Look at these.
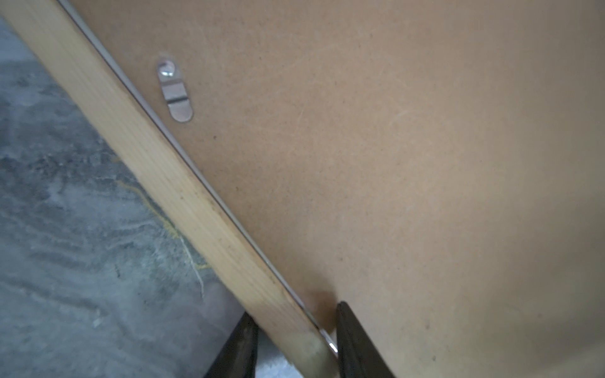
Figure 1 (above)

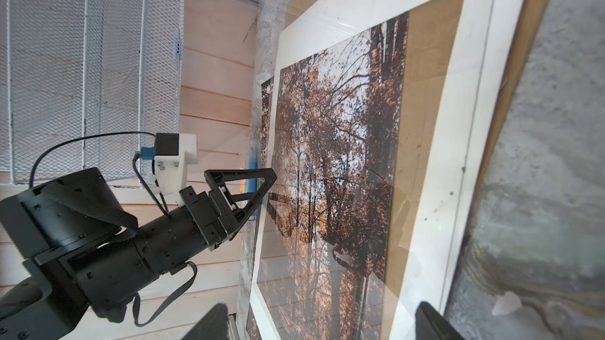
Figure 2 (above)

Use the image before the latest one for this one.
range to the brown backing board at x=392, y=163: 107 millimeters.
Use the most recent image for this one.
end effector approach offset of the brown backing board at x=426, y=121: 62 millimeters.
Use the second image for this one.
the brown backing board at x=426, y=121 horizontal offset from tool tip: Right 58 millimeters.
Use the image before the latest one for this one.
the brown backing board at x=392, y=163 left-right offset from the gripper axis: Right 50 millimeters.
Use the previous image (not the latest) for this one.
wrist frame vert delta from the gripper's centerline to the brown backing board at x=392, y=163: Up 53 millimeters.
